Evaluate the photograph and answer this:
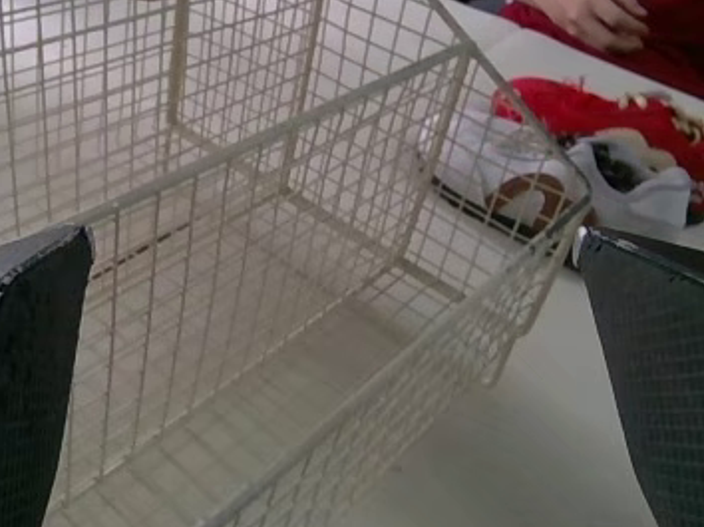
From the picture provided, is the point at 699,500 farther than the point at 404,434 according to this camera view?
No

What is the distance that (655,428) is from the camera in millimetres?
90

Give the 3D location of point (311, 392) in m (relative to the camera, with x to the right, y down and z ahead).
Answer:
(-0.018, 0.056, 0.354)

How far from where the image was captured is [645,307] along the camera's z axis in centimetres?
9.0

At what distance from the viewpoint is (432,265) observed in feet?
1.499

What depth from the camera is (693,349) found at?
0.263 ft

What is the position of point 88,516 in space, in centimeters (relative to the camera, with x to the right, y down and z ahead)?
(-9.5, 9.1, 28.4)

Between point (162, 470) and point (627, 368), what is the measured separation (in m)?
0.244

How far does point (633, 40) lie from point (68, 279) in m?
0.979

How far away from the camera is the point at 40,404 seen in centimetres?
8.1

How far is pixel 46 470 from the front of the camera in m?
0.084

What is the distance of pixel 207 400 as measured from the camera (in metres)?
0.337

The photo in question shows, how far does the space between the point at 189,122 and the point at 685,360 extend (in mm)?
379

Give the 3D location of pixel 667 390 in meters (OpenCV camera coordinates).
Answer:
(0.032, 0.013, 0.086)

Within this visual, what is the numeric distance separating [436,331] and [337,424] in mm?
51

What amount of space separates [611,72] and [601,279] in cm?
66.8

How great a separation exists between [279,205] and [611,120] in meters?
0.240

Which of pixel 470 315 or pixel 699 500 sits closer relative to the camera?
pixel 699 500

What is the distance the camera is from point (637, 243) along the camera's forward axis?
9.3 cm

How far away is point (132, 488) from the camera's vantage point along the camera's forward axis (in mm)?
296
